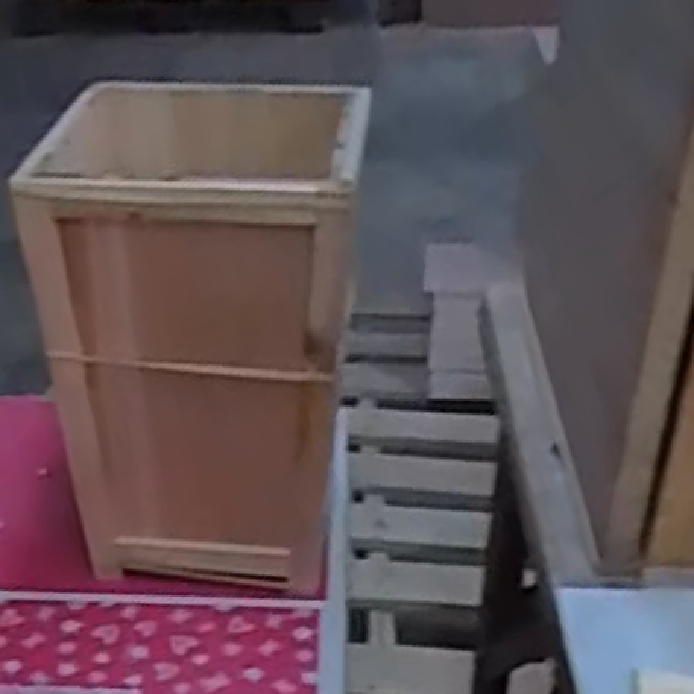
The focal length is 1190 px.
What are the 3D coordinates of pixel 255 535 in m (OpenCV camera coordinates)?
(-0.077, 0.158, 0.990)

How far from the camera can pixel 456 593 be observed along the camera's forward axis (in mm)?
1468

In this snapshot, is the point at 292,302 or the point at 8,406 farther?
the point at 8,406

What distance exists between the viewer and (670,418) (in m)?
0.605

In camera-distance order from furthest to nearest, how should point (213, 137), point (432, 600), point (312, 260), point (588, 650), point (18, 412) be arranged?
1. point (432, 600)
2. point (18, 412)
3. point (213, 137)
4. point (312, 260)
5. point (588, 650)

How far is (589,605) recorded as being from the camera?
62.5 cm

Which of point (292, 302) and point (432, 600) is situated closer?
point (292, 302)

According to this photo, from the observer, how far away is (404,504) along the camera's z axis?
1.700 metres

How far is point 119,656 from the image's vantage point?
94.7 centimetres

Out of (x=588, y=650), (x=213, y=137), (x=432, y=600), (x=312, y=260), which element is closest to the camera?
(x=588, y=650)

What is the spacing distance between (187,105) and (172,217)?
0.213m

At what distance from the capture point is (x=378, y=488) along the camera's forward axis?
1.723 meters

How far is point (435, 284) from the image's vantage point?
6.087 ft

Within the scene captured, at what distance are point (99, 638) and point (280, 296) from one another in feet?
1.111

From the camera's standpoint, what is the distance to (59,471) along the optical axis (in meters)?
1.128

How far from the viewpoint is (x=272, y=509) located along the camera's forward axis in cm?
97.8

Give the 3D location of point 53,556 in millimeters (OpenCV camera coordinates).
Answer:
(-267, 190, 1055)

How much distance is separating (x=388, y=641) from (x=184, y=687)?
56.6 cm

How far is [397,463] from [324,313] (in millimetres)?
924

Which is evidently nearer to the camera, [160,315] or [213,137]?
[160,315]

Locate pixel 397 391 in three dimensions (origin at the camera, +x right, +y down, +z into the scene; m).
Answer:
(0.079, 0.072, 1.931)

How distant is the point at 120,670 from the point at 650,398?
1.711 ft

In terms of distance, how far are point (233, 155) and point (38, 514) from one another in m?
0.379
